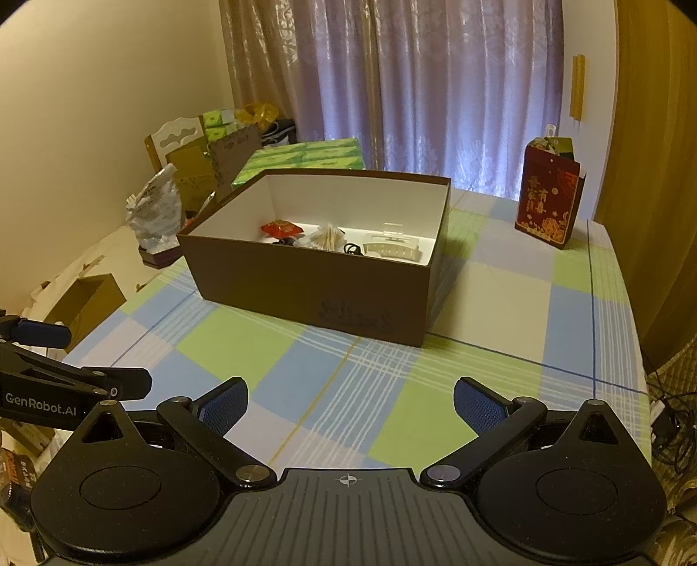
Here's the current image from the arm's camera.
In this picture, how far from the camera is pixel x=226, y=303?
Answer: The camera is 45.6 centimeters from pixel x=226, y=303.
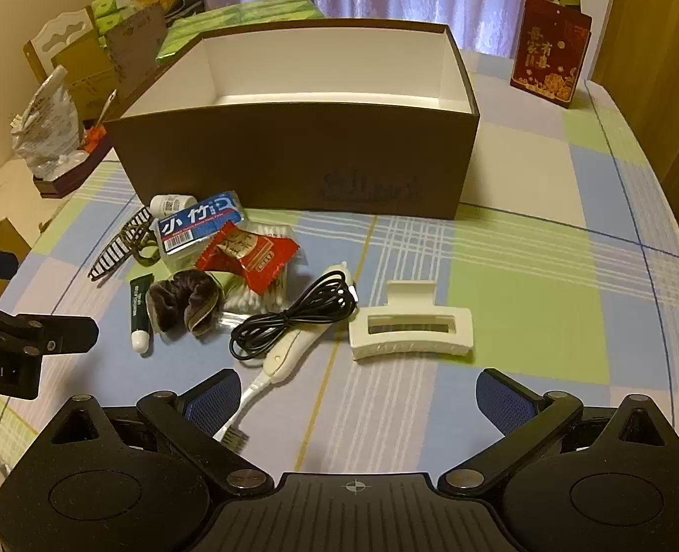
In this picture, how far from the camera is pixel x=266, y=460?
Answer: The camera is 22.2 centimeters from pixel x=266, y=460.
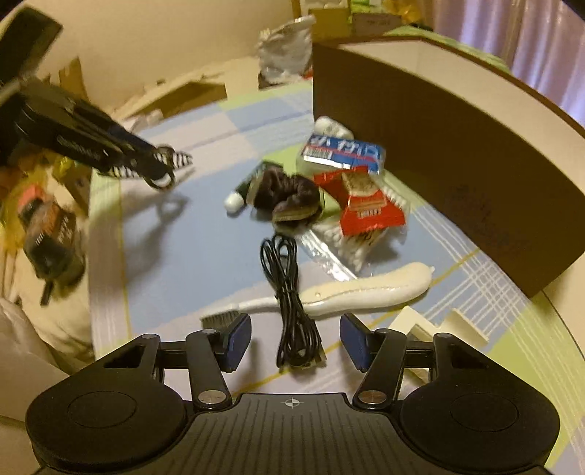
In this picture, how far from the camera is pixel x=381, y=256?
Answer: The camera is 21.7 centimeters from pixel x=381, y=256.
